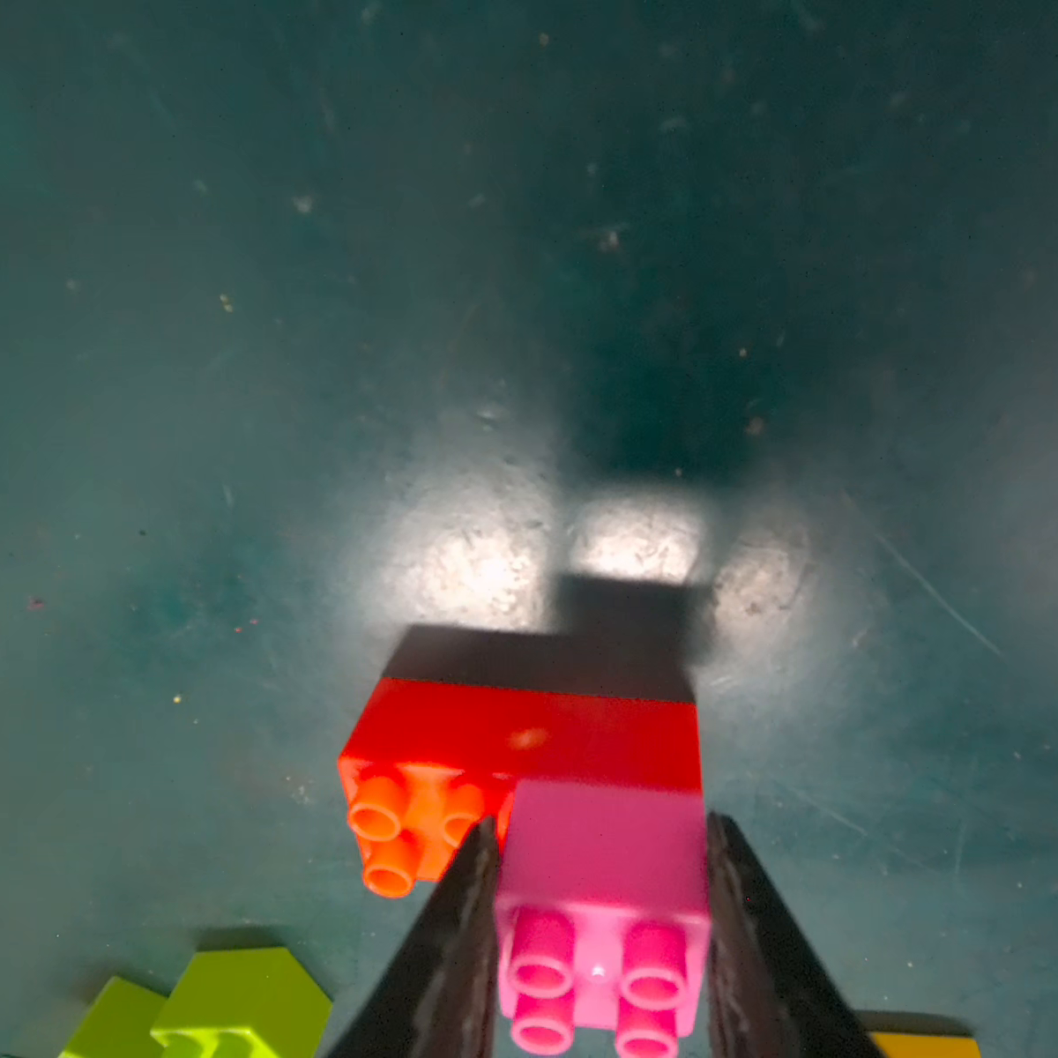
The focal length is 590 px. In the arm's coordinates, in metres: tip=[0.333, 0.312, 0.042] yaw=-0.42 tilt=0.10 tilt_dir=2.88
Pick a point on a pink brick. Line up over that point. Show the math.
Pink brick: pixel (601, 880)
Where the gripper would land: (583, 859)
Gap right in the image ≈ 0.003 m
Gap up in the image ≈ 0.007 m (measured parallel to the ground, though from here the point appears below the landing spot)
Image right, in the arm's axes = (cos(yaw), sin(yaw)) = (cos(-0.42), sin(-0.42)) = (0.913, -0.408)
Image up, in the arm's axes = (-sin(yaw), cos(yaw)) = (0.408, 0.913)
Move = gap right * image right + gap up * image up = 0.003 * (0.913, -0.408) + 0.007 * (0.408, 0.913) = (0.006, 0.005) m
Target = tip + move = (0.333, 0.312) + (0.006, 0.005) = (0.339, 0.317) m
Distance to move = sqrt(0.006^2 + 0.005^2) = 0.008 m
Already lined up (within 0.02 m)? 0.008 < 0.02, so yes
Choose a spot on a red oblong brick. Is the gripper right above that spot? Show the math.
Red oblong brick: pixel (515, 732)
Where the gripper would land: (583, 859)
Gap right in the image ≈ -0.015 m
Gap up in the image ≈ 0.006 m
Image right, in the arm's axes = (cos(yaw), sin(yaw)) = (cos(-0.42), sin(-0.42)) = (0.913, -0.408)
Image up, in the arm's axes = (-sin(yaw), cos(yaw)) = (0.408, 0.913)
Move = gap right * image right + gap up * image up = -0.015 * (0.913, -0.408) + 0.006 * (0.408, 0.913) = (-0.011, 0.012) m
Target = tip + move = (0.333, 0.312) + (-0.011, 0.012) = (0.322, 0.324) m
Distance to move = sqrt((-0.011)^2 + 0.012^2) = 0.016 m
Lined up (within 0.02 m)? 0.016 < 0.02, so yes
